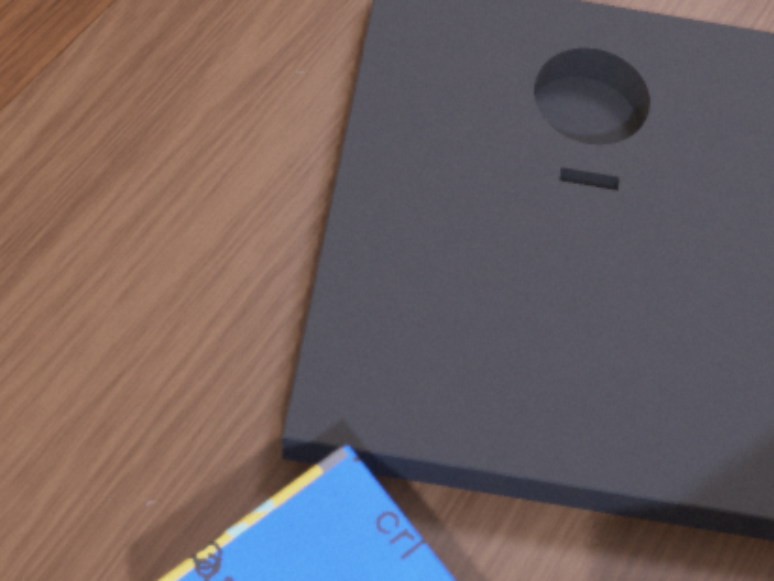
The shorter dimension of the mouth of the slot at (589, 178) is 0.5 cm.
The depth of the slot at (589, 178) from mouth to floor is 0.6 cm.
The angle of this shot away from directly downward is 26 degrees.
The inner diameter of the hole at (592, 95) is 3.6 cm.
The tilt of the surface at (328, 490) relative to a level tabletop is 0 degrees.
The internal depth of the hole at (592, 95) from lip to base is 1.6 cm.
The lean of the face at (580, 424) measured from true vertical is 90 degrees.
